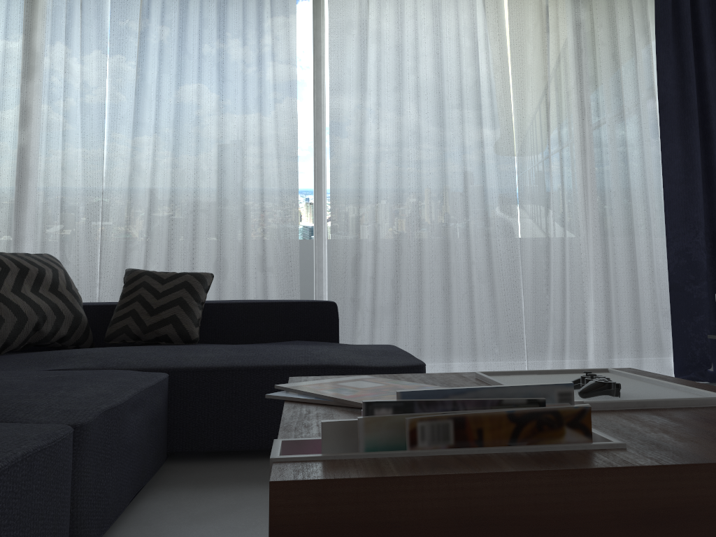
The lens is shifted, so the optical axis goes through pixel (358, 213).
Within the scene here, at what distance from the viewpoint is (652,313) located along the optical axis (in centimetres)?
365

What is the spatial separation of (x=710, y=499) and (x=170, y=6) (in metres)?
3.77

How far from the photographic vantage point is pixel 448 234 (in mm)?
3564

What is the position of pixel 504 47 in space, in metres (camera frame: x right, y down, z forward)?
(0.90, -1.02, 3.78)

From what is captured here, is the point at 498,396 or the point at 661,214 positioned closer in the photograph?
the point at 498,396

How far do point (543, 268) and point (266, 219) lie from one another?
163 centimetres

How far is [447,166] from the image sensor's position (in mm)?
3628

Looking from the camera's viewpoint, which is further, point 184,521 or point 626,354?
point 626,354

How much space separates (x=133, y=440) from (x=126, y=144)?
8.10ft

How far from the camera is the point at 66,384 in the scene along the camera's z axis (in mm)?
1514

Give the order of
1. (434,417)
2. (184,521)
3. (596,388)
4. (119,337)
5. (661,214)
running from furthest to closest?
(661,214)
(119,337)
(184,521)
(596,388)
(434,417)

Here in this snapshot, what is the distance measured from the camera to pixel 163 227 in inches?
140

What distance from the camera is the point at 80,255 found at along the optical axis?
11.4 ft

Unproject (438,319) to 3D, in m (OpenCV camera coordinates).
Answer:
(0.46, 0.61, 3.54)

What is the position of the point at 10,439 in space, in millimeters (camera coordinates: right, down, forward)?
(-549, 357, 975)

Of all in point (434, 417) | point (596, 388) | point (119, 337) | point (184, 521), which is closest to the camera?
point (434, 417)

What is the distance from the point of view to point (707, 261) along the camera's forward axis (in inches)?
148

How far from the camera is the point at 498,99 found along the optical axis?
376 centimetres

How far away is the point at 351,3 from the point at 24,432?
10.6ft

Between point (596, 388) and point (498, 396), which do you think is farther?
point (596, 388)

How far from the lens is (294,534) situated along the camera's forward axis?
23.3 inches

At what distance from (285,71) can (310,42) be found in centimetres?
29

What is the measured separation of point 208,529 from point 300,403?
59 cm
